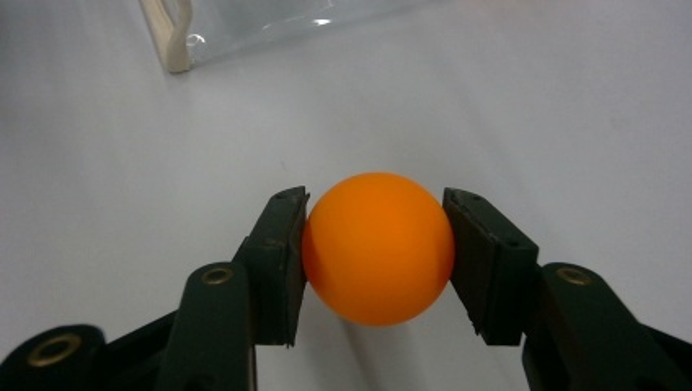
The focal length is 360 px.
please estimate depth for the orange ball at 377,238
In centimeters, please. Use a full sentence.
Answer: The camera sees the orange ball at 377,238 at a depth of 7 centimeters.
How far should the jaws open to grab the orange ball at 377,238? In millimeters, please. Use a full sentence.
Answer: Edge to edge, the orange ball at 377,238 spans 32 millimeters.
